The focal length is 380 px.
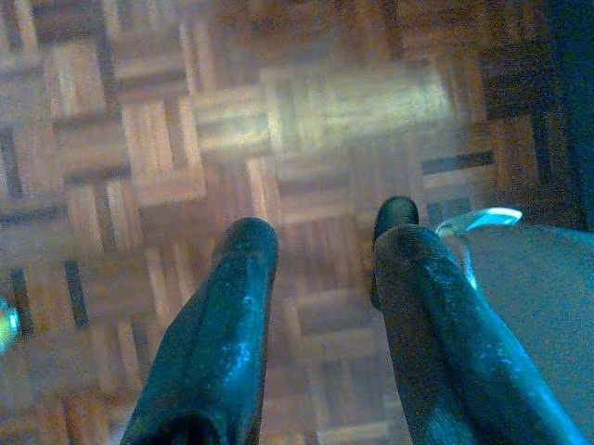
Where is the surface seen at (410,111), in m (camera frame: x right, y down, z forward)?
(0.185, -0.185, 0.626)

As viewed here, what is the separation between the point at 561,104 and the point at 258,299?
2.414ft

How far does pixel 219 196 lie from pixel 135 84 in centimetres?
23.8

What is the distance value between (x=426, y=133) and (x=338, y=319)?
34.7cm

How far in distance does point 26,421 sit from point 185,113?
625 millimetres

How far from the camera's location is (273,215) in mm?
644

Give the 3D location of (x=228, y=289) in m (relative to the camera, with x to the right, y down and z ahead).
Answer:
(-0.012, 0.011, 0.065)

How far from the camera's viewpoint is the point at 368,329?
648 mm

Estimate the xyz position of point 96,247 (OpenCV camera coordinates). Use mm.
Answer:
(-356, 42, 661)

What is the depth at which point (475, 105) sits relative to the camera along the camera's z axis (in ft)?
2.044

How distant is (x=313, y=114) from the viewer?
63.2 cm

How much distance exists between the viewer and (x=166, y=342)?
6.1 centimetres

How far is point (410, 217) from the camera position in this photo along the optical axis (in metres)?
0.620

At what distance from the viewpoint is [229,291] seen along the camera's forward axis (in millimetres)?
64

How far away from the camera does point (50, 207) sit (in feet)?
2.164

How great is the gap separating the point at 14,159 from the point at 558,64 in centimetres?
93.6

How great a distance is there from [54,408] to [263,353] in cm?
81.9

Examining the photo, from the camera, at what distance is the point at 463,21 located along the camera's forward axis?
2.021 feet
